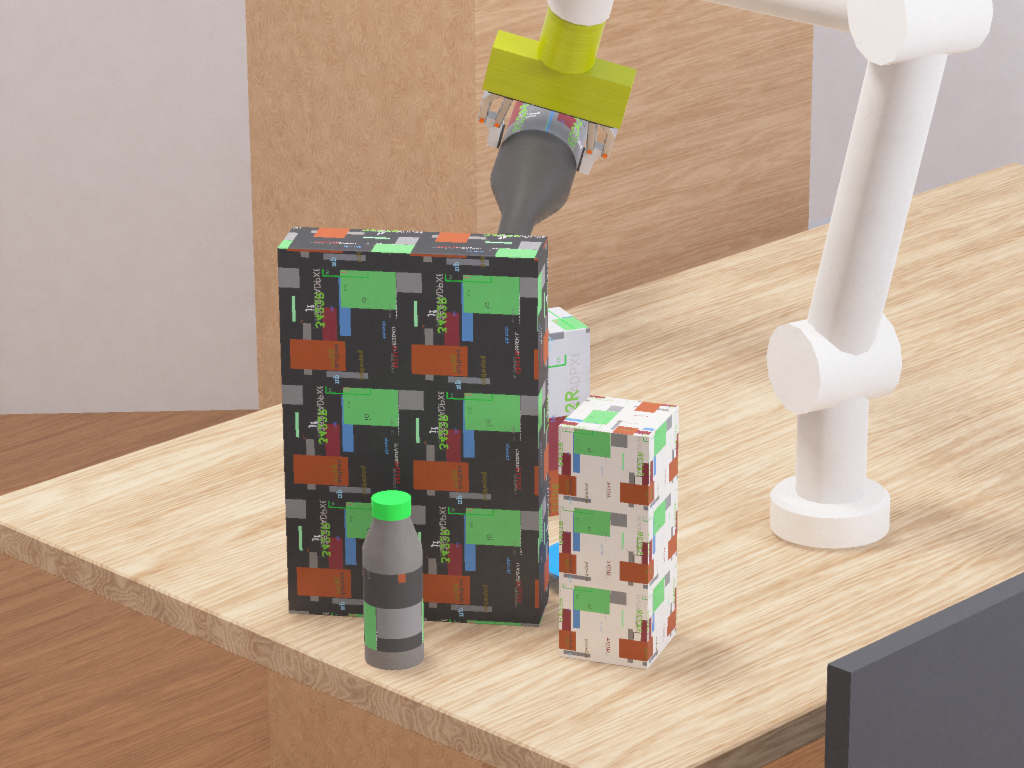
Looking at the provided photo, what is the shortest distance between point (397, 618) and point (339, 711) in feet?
5.487

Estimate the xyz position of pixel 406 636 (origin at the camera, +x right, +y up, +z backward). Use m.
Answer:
(-0.081, -0.194, -2.543)

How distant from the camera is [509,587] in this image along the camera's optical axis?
8.585ft

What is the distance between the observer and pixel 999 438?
3.019 metres

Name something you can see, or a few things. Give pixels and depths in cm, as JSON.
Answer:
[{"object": "box", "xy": [618, 531], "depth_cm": 251.7}]

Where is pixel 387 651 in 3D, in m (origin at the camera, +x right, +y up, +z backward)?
(-0.096, -0.206, -2.544)

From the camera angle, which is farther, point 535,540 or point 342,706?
point 342,706

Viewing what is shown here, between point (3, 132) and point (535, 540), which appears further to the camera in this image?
point (3, 132)

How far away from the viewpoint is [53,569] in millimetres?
2802

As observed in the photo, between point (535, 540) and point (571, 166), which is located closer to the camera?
point (535, 540)

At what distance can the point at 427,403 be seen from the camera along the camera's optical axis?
2575 mm

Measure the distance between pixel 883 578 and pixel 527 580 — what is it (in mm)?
309

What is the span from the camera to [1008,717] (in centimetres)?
230.8

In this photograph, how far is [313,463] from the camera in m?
2.606

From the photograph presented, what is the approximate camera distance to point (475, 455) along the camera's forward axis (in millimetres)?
2583

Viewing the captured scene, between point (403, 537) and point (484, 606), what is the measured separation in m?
0.135

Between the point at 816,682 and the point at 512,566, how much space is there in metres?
0.261

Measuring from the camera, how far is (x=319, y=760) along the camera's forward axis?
424.1cm
